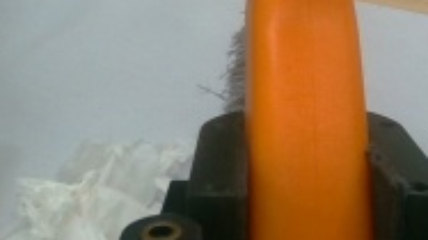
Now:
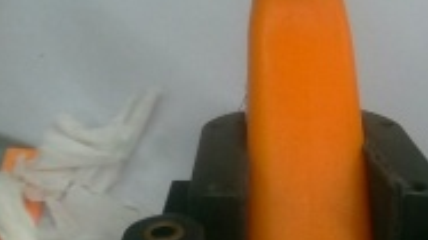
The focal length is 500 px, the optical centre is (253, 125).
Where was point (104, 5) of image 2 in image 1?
[42, 82]
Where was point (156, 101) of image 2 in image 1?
[73, 124]
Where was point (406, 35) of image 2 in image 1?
[226, 56]
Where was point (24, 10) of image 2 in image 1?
out of view
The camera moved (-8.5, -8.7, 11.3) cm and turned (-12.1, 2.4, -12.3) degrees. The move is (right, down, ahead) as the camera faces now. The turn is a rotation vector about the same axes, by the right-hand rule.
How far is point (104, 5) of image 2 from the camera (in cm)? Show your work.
Match in image 1: (42, 82)
Lens distortion: small
Without the rotation = (42, 82) rotated by (12.1, -2.4, 12.3) degrees = (32, -80)
Parallax in y = -80 − 5 = -85 px
Pixels from centre = -80 − 125 = -205 px
Depth = (focal length × move down − pixels from centre × move ahead) / parallax = (500 × (-8.7) − (-205) × 11.3) / (-85) = (-4350 − (-2316.5)) / (-85) = -2033.5 / (-85) = 23.9 cm
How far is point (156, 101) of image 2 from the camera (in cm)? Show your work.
Match in image 1: (73, 124)
Lens distortion: small
Without the rotation = (73, 124) rotated by (12.1, -2.4, 12.3) degrees = (59, -26)
Parallax in y = -26 − 101 = -127 px
Pixels from centre = -26 − 125 = -151 px
Depth = (focal length × move down − pixels from centre × move ahead) / parallax = (500 × (-8.7) − (-151) × 11.3) / (-127) = (-4350 − (-1706.3)) / (-127) = -2643.7 / (-127) = 20.8 cm
